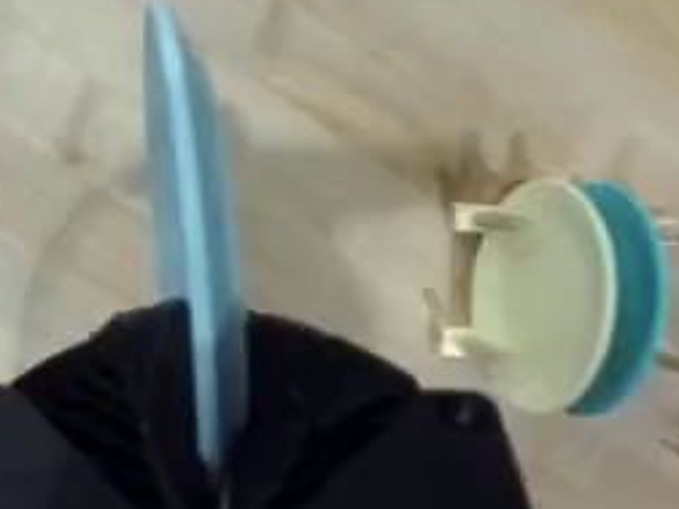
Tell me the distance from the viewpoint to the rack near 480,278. 0.544 m
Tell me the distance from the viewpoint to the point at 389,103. 0.539 m
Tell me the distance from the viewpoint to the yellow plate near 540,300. 0.496 m
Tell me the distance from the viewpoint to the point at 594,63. 0.562 m
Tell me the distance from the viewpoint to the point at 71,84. 0.502 m
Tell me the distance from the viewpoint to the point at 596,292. 0.453 m
